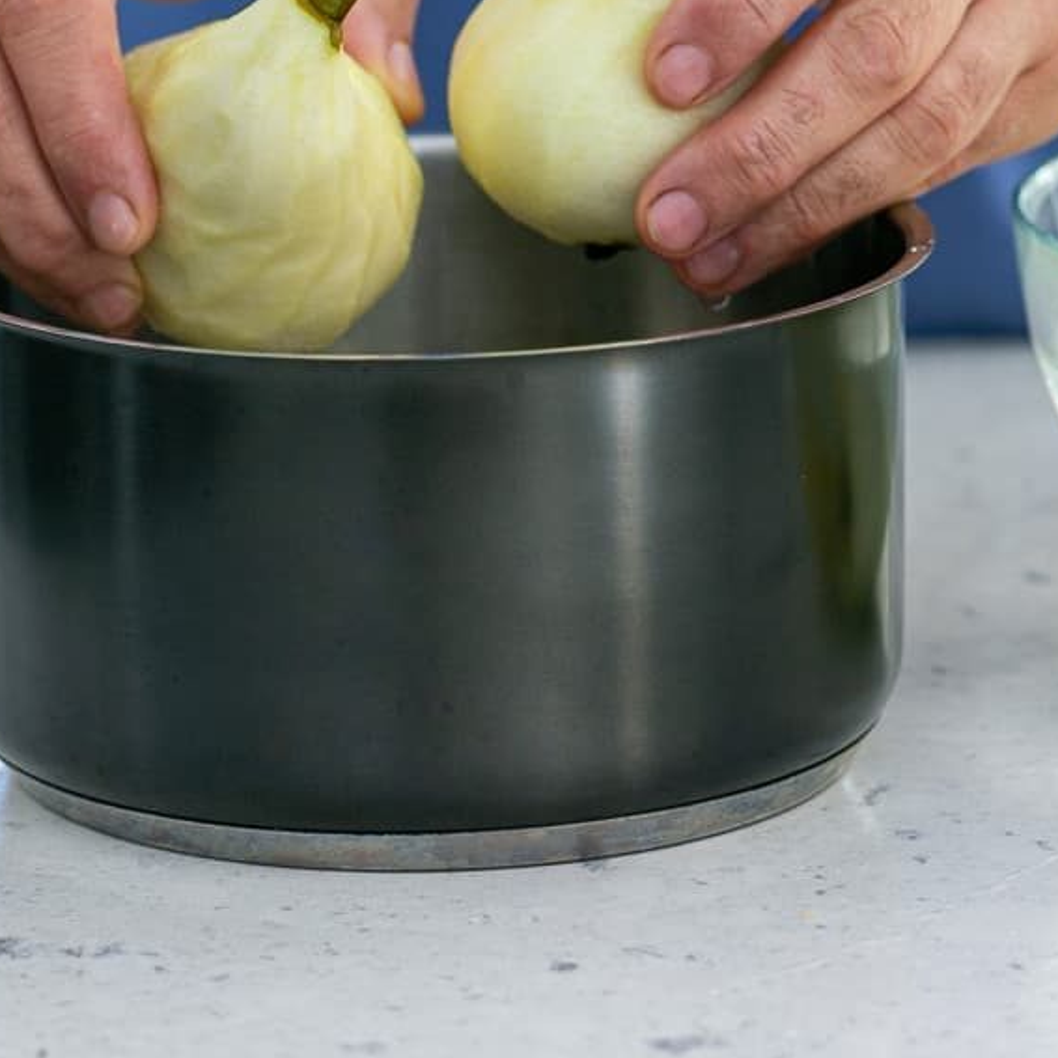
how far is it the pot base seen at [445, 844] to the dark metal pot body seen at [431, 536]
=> 67 mm
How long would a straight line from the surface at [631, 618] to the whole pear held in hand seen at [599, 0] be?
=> 118 mm
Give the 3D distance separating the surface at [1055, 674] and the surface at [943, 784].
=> 63 mm
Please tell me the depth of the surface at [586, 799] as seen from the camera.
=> 735 mm
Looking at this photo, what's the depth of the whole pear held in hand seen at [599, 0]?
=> 769 mm
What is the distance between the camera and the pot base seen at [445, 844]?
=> 748 mm
